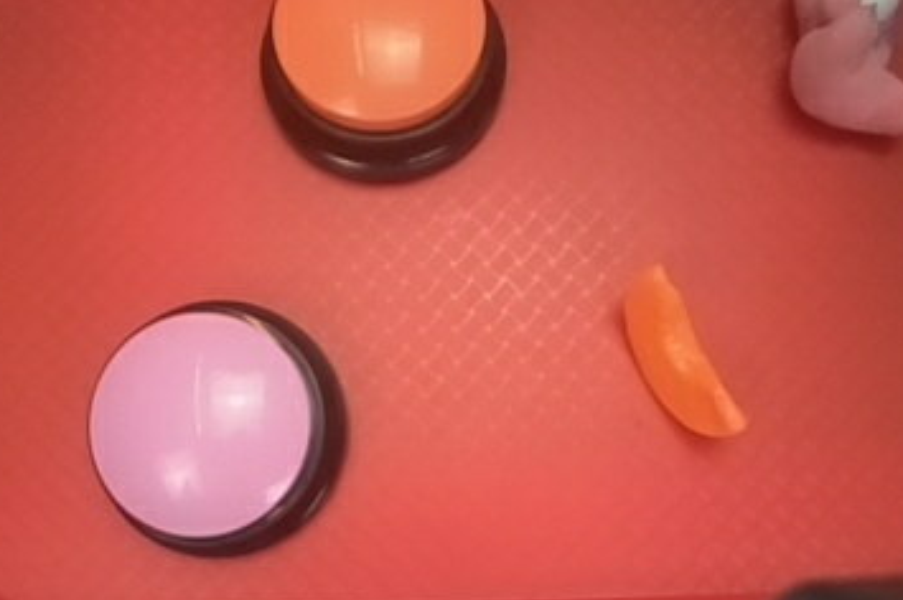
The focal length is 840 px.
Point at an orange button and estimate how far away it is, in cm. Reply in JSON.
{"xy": [380, 34], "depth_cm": 27.2}
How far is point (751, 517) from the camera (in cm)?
29.2
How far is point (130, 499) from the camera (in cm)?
25.5
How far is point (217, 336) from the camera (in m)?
0.26
